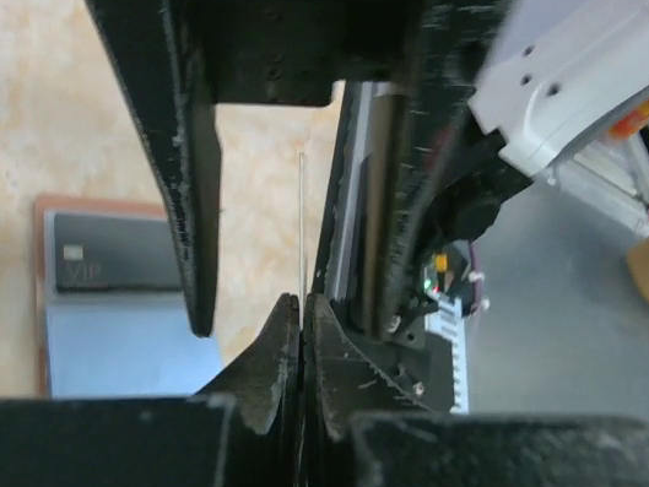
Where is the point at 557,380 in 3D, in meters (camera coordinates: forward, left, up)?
(0.494, -0.213, -0.126)

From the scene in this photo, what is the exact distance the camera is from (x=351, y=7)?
0.139 m

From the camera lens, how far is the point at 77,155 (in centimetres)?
36.1

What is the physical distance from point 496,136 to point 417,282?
0.502 feet

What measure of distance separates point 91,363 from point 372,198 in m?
0.205

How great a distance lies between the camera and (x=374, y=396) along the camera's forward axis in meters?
0.079

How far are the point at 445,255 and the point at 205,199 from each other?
396 mm

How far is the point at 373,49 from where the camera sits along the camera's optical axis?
0.500 ft

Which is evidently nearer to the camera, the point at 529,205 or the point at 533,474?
the point at 533,474

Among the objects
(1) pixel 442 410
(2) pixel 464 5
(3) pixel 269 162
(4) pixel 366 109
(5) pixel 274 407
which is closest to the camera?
(5) pixel 274 407

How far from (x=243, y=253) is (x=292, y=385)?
31.0cm

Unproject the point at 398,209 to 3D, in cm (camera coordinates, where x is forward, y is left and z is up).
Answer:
(13.3, -1.8, 0.9)

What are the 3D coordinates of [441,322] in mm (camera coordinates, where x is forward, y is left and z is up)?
(456, -99, -67)

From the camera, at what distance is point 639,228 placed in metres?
0.781

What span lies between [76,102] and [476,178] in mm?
293

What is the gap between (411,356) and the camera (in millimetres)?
411

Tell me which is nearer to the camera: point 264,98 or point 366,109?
point 264,98

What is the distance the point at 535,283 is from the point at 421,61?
49.6 cm

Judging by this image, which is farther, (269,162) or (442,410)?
(269,162)

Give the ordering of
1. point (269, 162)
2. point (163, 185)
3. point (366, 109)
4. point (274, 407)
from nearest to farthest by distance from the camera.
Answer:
point (274, 407)
point (163, 185)
point (269, 162)
point (366, 109)

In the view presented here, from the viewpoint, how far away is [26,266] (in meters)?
0.302

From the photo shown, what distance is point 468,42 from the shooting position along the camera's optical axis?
0.114 m

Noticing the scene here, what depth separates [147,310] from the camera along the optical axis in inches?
12.37
